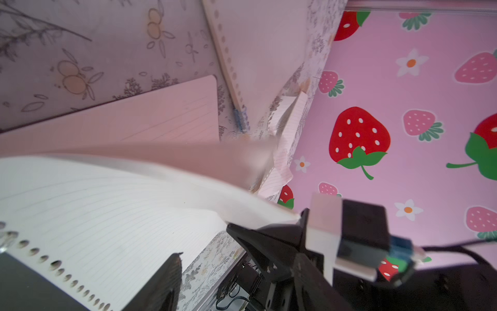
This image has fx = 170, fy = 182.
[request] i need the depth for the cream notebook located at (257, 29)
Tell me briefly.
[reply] Somewhere near 18.9 centimeters.
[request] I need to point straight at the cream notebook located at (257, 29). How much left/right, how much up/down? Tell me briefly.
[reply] Roughly 1.7 centimeters to the right and 12.2 centimeters up.
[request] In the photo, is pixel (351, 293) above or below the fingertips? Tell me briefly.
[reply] Pixel (351, 293) appears below the fingertips in the photo.
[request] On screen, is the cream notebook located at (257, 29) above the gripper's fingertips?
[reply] Yes.
